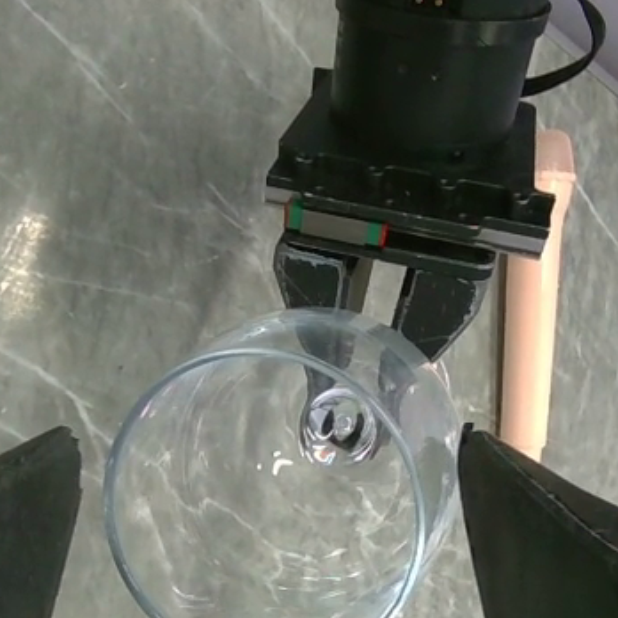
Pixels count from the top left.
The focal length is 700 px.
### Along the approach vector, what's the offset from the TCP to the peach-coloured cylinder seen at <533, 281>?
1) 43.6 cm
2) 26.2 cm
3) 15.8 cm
2

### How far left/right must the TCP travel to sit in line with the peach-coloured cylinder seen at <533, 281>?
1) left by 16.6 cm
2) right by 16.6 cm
2

